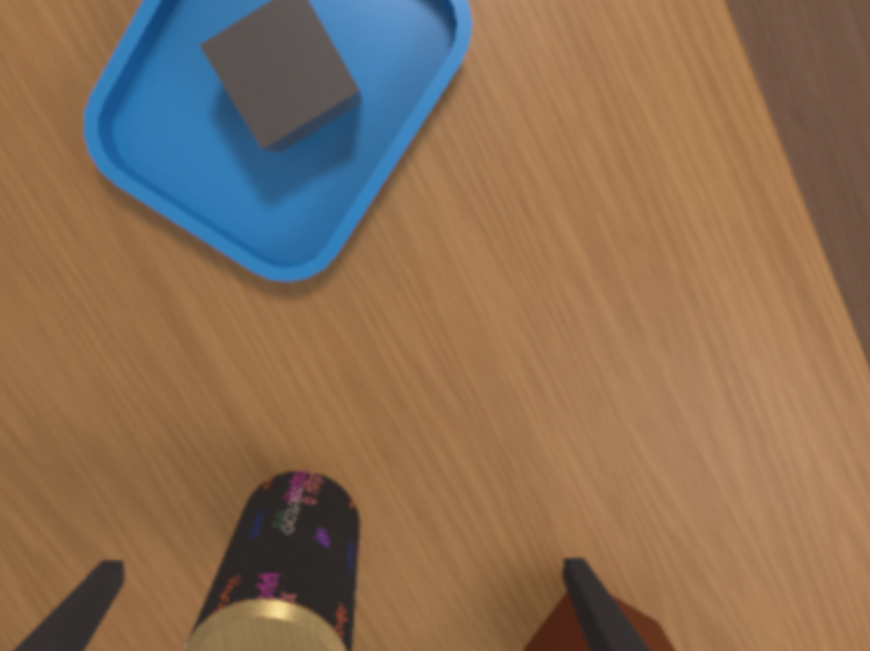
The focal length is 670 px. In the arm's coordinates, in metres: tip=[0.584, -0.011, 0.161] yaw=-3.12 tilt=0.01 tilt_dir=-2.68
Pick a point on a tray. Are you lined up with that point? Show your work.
Tray: pixel (190, 117)
Going straight down, the gripper lands at: (366, 346)
Error right in the picture: about -0.086 m
Error up in the picture: about 0.117 m
Picture right, in the arm's axes = (cos(yaw), sin(yaw)) = (cos(-3.12), sin(-3.12)) = (-1.000, -0.022)
Picture up, in the arm's axes = (-sin(yaw), cos(yaw)) = (0.022, -1.000)
Move = error right * picture right + error up * picture up = -0.086 * (-1.000, -0.022) + 0.117 * (0.022, -1.000) = (0.089, -0.115) m
Target = tip + move = (0.584, -0.011) + (0.089, -0.115) = (0.673, -0.126) m
Length of the move = sqrt(0.089^2 + (-0.115)^2) = 0.145 m
Lined up (within 0.02 m)? 0.145 >= 0.02, so no
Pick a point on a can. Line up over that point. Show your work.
Can: pixel (278, 617)
Going straight down, the gripper lands at: (366, 346)
Error right in the picture: about -0.031 m
Error up in the picture: about -0.073 m
Picture right, in the arm's axes = (cos(yaw), sin(yaw)) = (cos(-3.12), sin(-3.12)) = (-1.000, -0.022)
Picture up, in the arm's axes = (-sin(yaw), cos(yaw)) = (0.022, -1.000)
Move = error right * picture right + error up * picture up = -0.031 * (-1.000, -0.022) + (-0.073) * (0.022, -1.000) = (0.029, 0.074) m
Target = tip + move = (0.584, -0.011) + (0.029, 0.074) = (0.613, 0.063) m
Length of the move = sqrt(0.029^2 + 0.074^2) = 0.079 m
Lined up before the move (within 0.02 m)? 0.079 >= 0.02, so no
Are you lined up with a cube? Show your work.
Cube: pixel (283, 71)
Going straight down, the gripper lands at: (366, 346)
Error right in the picture: about -0.033 m
Error up in the picture: about 0.132 m
Picture right, in the arm's axes = (cos(yaw), sin(yaw)) = (cos(-3.12), sin(-3.12)) = (-1.000, -0.022)
Picture up, in the arm's axes = (-sin(yaw), cos(yaw)) = (0.022, -1.000)
Move = error right * picture right + error up * picture up = -0.033 * (-1.000, -0.022) + 0.132 * (0.022, -1.000) = (0.036, -0.131) m
Target = tip + move = (0.584, -0.011) + (0.036, -0.131) = (0.620, -0.142) m
Length of the move = sqrt(0.036^2 + (-0.131)^2) = 0.136 m
Lined up (within 0.02 m)? 0.136 >= 0.02, so no
